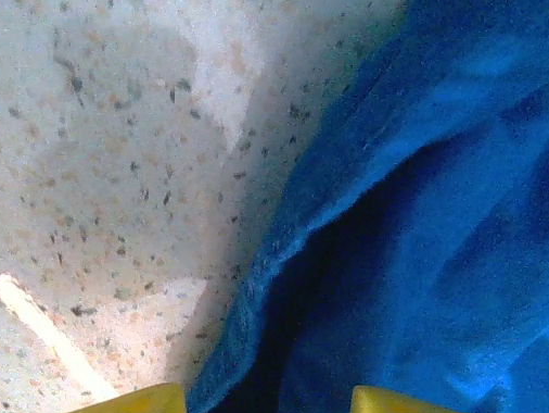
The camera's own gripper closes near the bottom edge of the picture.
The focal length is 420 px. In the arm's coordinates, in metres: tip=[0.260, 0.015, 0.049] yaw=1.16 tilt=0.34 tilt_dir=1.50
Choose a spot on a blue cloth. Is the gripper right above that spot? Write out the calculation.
Blue cloth: pixel (431, 266)
Going straight down, the gripper lands at: (238, 344)
Error right in the image: about 0.061 m
Error up in the image: about 0.015 m
Image right, in the arm's axes = (cos(yaw), sin(yaw)) = (cos(1.16), sin(1.16)) = (0.399, 0.917)
Image up, in the arm's axes = (-sin(yaw), cos(yaw)) = (-0.917, 0.399)
Move = error right * image right + error up * image up = 0.061 * (0.399, 0.917) + 0.015 * (-0.917, 0.399) = (0.011, 0.062) m
Goal = tip + move = (0.260, 0.015) + (0.011, 0.062) = (0.271, 0.077) m
Distance to move = sqrt(0.011^2 + 0.062^2) = 0.063 m
Lined up (within 0.02 m)? 0.063 >= 0.02, so no
